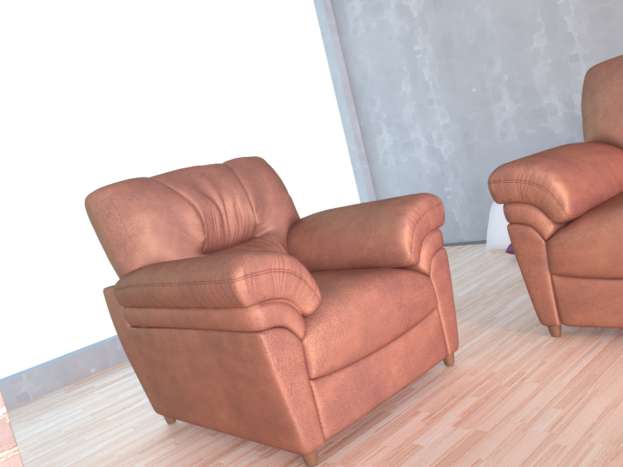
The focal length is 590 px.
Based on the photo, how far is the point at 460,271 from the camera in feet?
11.6

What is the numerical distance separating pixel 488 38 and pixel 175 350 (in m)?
3.01

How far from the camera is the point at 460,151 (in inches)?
165

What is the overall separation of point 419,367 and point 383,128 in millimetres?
2987

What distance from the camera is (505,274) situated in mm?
3187

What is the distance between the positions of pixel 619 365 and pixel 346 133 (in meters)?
3.33

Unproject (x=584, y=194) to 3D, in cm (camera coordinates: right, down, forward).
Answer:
(94, -14, 202)

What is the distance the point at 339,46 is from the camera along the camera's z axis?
15.5 ft

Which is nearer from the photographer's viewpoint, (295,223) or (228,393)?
(228,393)

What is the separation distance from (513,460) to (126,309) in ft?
4.26

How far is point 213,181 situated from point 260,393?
0.98 meters

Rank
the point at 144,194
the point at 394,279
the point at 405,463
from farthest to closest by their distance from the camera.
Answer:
the point at 144,194, the point at 394,279, the point at 405,463

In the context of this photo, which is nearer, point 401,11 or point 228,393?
point 228,393

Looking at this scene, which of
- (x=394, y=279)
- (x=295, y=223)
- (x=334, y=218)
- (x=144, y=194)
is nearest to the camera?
(x=394, y=279)

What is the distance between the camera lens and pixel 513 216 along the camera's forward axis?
6.87ft

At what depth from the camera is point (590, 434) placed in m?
1.44

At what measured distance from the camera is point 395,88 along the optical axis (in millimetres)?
4455

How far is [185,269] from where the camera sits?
1.65m

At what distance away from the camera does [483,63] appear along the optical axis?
3896 millimetres

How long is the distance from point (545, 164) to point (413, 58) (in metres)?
2.47

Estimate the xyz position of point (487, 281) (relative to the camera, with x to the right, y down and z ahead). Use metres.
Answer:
(0.94, 0.26, 3.13)

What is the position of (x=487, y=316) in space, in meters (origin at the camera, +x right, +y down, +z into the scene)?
(0.77, 0.36, 2.55)
